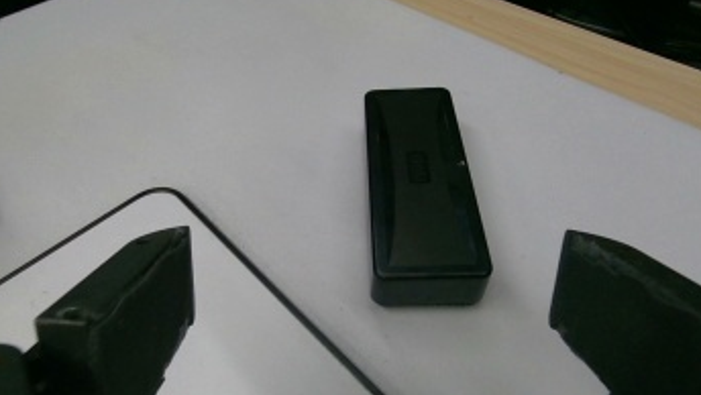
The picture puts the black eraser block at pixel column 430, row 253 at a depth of 188 millimetres.
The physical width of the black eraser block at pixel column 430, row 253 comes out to 48 millimetres.
